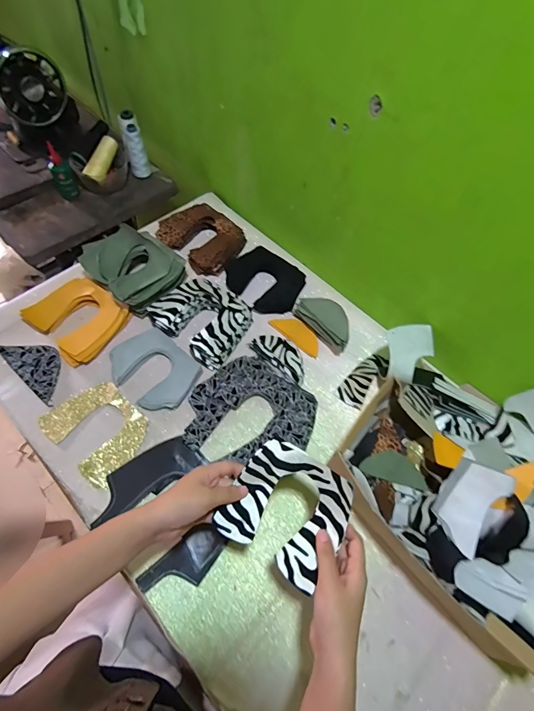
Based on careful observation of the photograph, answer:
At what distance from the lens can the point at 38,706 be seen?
0.217 meters

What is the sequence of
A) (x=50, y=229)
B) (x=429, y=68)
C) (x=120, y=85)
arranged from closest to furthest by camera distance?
(x=429, y=68)
(x=50, y=229)
(x=120, y=85)

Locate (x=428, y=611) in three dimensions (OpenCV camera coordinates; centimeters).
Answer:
(21.8, 34.4, 48.5)

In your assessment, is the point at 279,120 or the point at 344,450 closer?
the point at 344,450

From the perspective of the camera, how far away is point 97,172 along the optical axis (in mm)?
812

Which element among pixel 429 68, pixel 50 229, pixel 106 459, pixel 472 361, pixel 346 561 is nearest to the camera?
pixel 346 561

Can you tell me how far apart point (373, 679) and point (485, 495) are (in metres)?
0.270

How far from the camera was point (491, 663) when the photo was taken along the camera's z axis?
0.460 metres

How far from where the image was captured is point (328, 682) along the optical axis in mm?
328

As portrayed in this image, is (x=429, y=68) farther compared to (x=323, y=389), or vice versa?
(x=323, y=389)

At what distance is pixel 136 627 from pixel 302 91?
2.653 ft

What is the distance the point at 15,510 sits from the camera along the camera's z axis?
1.143 m

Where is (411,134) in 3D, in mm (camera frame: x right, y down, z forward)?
(191, -293, 476)

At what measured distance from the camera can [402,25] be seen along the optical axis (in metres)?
0.421

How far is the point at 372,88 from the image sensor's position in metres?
0.476

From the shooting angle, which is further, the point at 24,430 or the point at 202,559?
the point at 24,430

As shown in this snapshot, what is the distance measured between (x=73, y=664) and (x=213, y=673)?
0.216 metres

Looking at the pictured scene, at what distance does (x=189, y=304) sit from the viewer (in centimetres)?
66.3

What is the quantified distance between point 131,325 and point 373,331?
47.1cm

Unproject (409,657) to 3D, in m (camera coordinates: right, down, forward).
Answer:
(0.182, 0.386, 0.461)

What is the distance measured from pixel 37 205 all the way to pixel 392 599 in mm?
1019

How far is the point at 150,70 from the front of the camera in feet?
2.566

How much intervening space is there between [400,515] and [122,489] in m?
0.415
